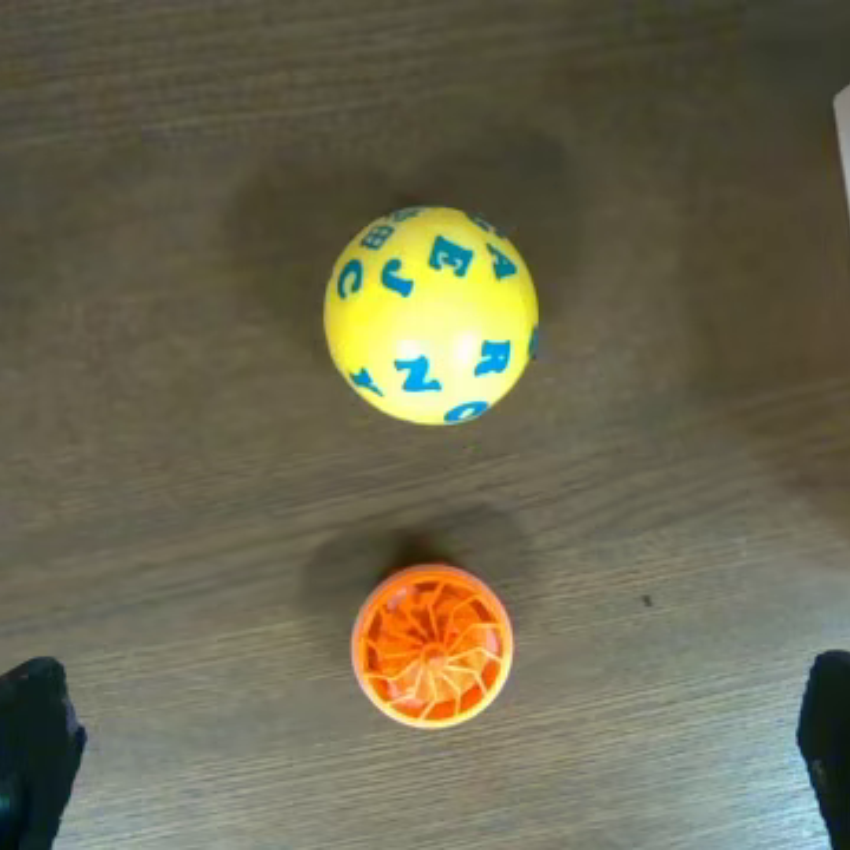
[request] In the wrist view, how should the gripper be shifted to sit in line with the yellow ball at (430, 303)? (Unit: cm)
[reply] Left: 0.4 centimeters and up: 1.0 centimeters.
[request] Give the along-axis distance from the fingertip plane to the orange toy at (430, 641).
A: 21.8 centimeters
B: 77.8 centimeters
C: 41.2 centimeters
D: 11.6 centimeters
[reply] D: 11.6 centimeters
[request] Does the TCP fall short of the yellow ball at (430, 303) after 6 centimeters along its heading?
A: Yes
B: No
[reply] A: Yes
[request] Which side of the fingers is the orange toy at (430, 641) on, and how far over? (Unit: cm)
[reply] Left: 0.4 centimeters.
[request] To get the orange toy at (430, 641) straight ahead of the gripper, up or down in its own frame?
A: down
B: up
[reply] A: down
